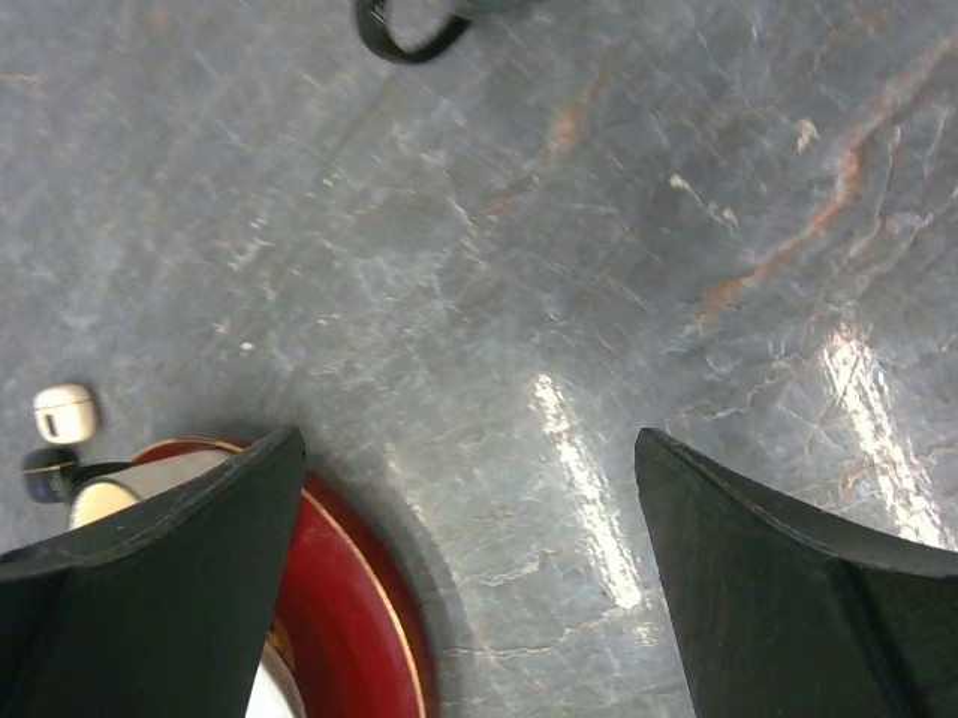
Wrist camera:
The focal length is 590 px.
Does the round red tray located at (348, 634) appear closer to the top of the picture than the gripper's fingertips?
no
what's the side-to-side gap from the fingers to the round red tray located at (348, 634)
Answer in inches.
3.0 in to the left
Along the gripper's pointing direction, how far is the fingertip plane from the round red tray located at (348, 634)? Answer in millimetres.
22 mm
